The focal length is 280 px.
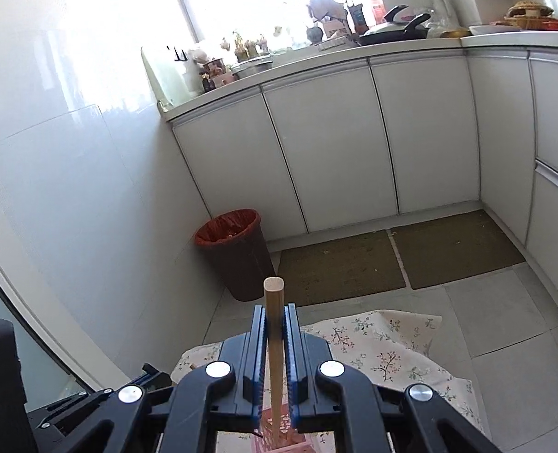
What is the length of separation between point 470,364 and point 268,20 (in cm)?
180.7

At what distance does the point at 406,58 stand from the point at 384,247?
0.765 m

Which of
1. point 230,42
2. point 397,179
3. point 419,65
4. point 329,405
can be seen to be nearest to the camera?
point 329,405

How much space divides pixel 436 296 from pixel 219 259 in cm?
77.4

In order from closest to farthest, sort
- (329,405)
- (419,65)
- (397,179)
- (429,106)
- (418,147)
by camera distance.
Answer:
(329,405) → (419,65) → (429,106) → (418,147) → (397,179)

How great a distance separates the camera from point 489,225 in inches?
39.44

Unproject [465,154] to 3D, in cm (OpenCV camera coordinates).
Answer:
(76.1, -30.7, 96.3)

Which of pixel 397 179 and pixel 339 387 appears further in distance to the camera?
pixel 397 179

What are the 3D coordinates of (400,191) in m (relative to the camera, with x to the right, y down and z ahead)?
(0.500, -0.151, 1.097)

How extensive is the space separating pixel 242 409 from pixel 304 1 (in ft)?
5.860

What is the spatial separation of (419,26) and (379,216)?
2.814ft

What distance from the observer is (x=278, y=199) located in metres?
1.190

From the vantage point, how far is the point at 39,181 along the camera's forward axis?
0.474 meters

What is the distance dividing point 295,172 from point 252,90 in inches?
14.37

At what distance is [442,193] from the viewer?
1073 millimetres

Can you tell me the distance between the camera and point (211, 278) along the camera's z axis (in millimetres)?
1158

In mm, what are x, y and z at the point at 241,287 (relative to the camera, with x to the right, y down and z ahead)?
(-148, 236, 1091)

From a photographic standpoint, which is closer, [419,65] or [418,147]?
[419,65]

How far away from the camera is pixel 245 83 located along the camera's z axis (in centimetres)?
94.3

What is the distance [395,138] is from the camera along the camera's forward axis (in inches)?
38.90

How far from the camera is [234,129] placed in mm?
1053

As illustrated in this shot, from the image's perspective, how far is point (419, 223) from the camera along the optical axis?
1.186 m
